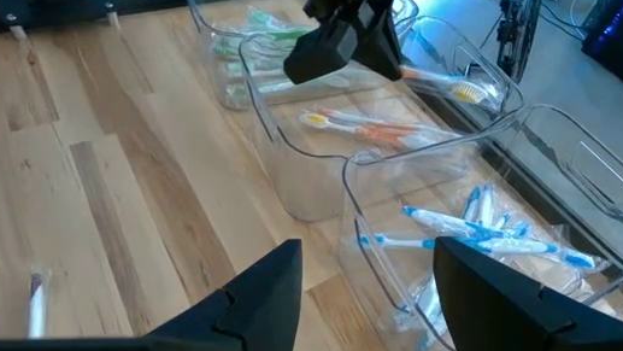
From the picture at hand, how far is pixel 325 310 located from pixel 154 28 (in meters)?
0.448

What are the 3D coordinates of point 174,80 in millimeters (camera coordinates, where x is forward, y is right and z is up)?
(487, -165, 115)

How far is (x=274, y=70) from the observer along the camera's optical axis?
494mm

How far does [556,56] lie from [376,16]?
2.420 m

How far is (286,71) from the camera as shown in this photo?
0.310 metres

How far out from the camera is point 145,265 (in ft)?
1.092

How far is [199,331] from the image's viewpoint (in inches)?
2.31

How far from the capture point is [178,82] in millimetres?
485

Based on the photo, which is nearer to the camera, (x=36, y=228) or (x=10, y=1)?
(x=36, y=228)

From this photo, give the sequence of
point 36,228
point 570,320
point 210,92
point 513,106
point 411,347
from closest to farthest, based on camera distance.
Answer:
1. point 570,320
2. point 411,347
3. point 36,228
4. point 513,106
5. point 210,92

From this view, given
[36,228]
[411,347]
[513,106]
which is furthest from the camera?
[513,106]

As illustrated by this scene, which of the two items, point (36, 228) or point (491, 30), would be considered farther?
point (491, 30)

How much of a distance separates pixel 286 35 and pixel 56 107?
27.5 centimetres

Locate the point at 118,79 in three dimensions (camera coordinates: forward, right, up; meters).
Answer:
(0.477, -0.226, 0.114)

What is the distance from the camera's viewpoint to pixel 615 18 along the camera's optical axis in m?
2.092

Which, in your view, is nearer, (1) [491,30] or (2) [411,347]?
(2) [411,347]

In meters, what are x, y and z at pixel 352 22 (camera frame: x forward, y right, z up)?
(0.305, 0.033, 0.119)

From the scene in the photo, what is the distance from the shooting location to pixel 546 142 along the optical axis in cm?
39.5

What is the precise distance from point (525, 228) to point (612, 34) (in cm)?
246.1

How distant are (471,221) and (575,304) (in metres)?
0.330

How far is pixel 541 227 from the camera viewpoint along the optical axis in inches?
15.47

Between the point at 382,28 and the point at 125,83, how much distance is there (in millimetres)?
311

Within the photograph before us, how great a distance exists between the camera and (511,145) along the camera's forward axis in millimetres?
433
